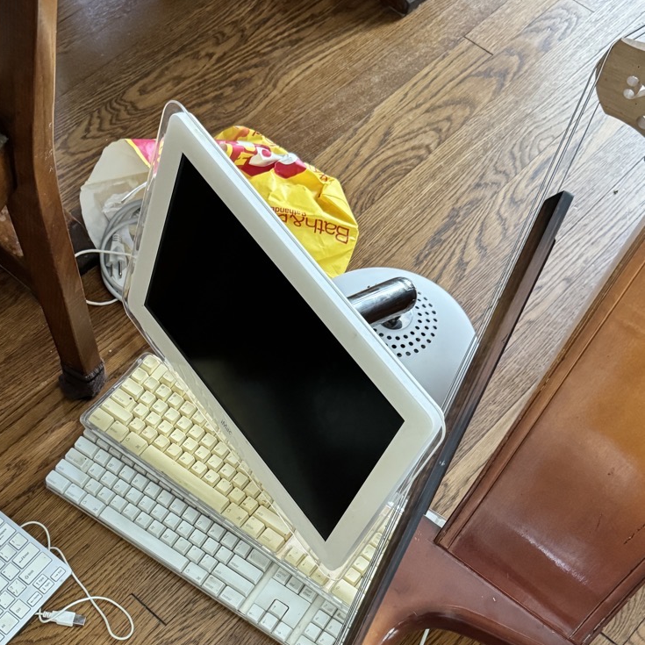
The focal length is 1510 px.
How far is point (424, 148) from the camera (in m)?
1.955
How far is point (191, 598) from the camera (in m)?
1.619
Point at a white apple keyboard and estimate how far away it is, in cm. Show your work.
Location: (204, 510)
Edge pixels: (88, 412), (340, 630)
Size in the image = √((340 − 88)² + (630 − 412)²) = 333 px
Real size ≈ 35.3 cm
Distance from the camera = focal length × real size ÷ size in the image = 1510 × 35.3 ÷ 333 = 160.1 cm
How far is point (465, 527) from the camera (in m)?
1.478
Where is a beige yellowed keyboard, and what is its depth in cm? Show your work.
Location: (208, 467)
Edge pixels: (115, 387), (355, 593)
Size in the image = √((355 − 115)² + (593 − 387)²) = 316 px
Real size ≈ 33.4 cm
Distance from the camera = focal length × real size ÷ size in the image = 1510 × 33.4 ÷ 316 = 159.6 cm
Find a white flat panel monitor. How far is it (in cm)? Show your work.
Location: (273, 347)
Edge pixels: (160, 151), (377, 514)
Size in the image = √((377 − 160)² + (514 − 151)²) = 423 px
Real size ≈ 38.5 cm
Distance from the camera = focal length × real size ÷ size in the image = 1510 × 38.5 ÷ 423 = 137.4 cm
